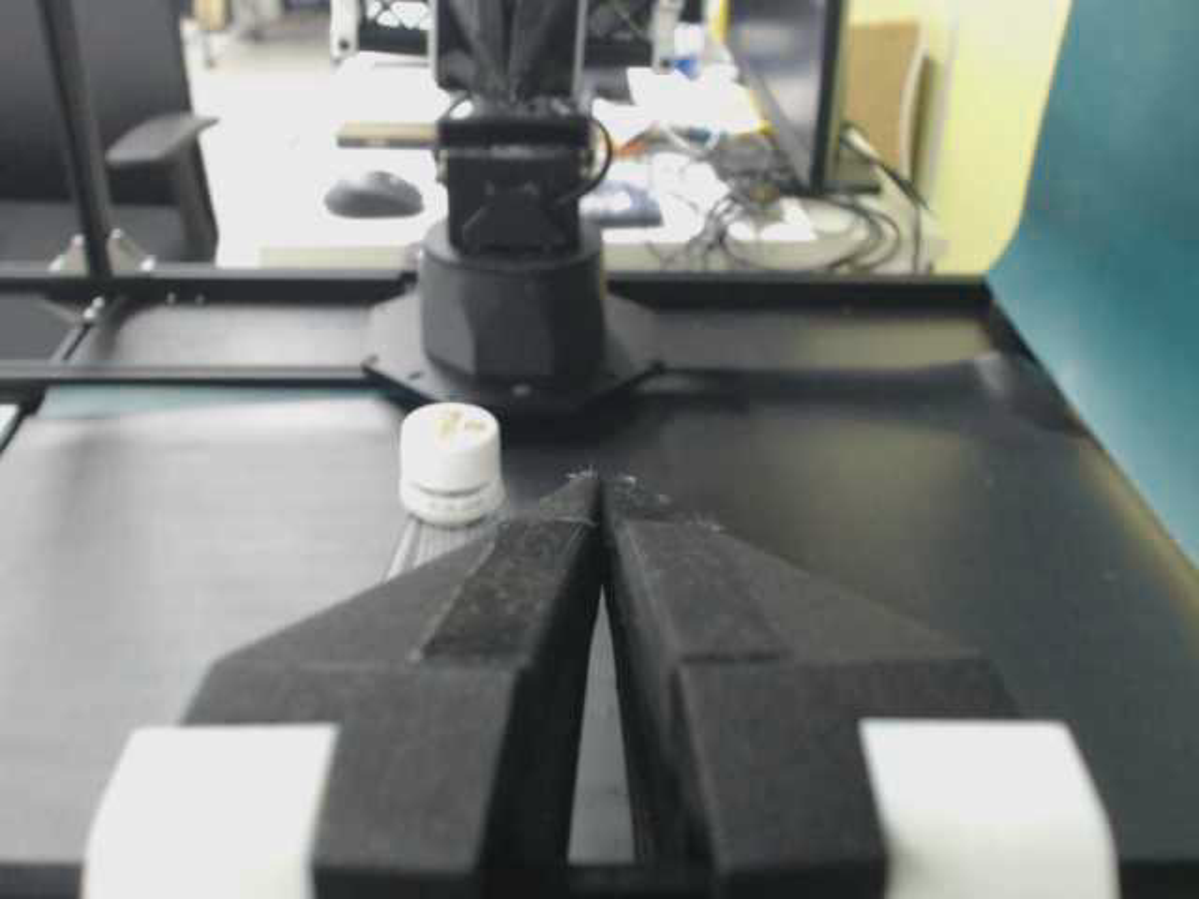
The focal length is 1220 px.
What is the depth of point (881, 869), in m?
0.075
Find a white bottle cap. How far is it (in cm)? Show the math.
Location: (452, 482)
Opposite edges: (451, 403), (451, 525)
Apparent span = 525 - 403 = 122 px
Real span ≈ 3.3 cm
Depth = focal length × real span / apparent span = 1220 × 3.3 / 122 = 33.0 cm
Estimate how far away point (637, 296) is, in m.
0.810
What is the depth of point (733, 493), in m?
0.625
